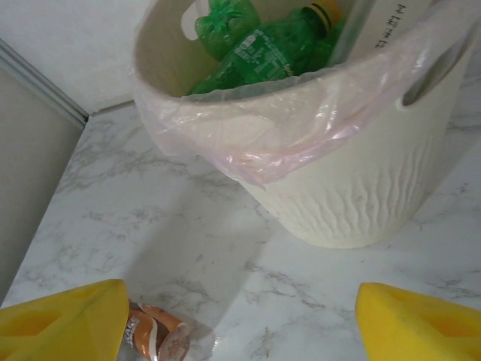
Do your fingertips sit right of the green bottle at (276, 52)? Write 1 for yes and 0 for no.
0
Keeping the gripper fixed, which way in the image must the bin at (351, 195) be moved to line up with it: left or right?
left
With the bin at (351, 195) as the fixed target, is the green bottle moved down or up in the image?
down
